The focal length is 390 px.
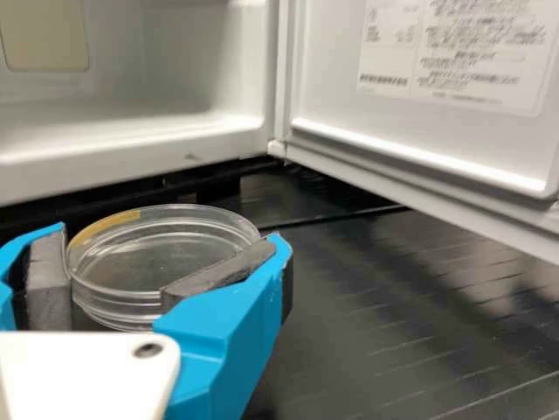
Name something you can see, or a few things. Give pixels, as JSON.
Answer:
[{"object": "petri dish", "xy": [153, 262]}]

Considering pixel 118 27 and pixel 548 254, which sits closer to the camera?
pixel 548 254

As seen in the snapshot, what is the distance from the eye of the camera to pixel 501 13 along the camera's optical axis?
0.755ft

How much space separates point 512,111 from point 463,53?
0.05 meters

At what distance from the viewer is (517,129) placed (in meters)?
0.24

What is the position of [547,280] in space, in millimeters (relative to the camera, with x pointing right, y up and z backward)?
(203, -55, -295)

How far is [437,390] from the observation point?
0.20 meters

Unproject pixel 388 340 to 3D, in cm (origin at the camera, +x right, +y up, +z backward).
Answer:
(6.5, -7.7, -22.9)

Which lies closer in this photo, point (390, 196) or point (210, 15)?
point (390, 196)

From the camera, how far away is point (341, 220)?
0.39 meters

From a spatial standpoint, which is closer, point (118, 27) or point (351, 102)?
point (351, 102)

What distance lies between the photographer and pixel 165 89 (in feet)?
1.93

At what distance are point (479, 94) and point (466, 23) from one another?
1.78 inches

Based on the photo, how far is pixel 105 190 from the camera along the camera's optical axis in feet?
1.12

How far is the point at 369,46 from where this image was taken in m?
0.32

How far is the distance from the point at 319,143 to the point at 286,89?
0.07 metres

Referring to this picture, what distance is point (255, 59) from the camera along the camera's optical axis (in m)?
0.43

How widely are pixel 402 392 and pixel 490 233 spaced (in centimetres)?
13.2
